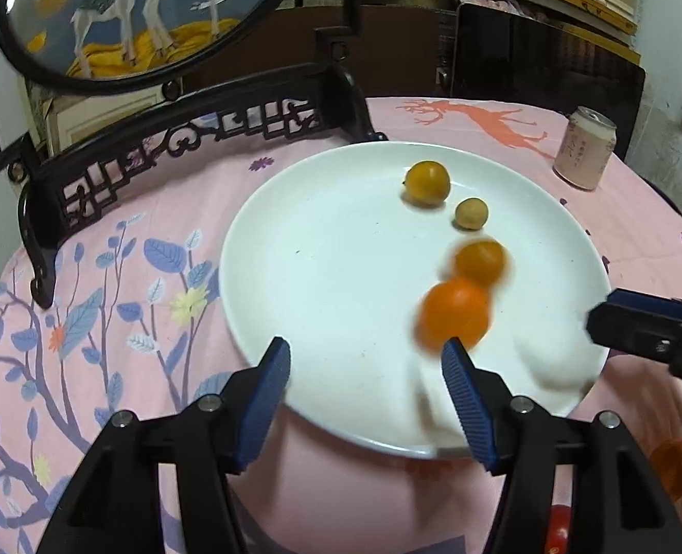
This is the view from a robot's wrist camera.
dist the plate at pixel (324, 253) to pixel (386, 60) (centimeters) = 89.6
camera-nearest of the plate at pixel (324, 253) and pixel (531, 57) = plate at pixel (324, 253)
shallower of pixel (400, 436) and pixel (513, 416) = pixel (513, 416)
distance from camera to pixel (322, 464) (centimeters) = 13.2
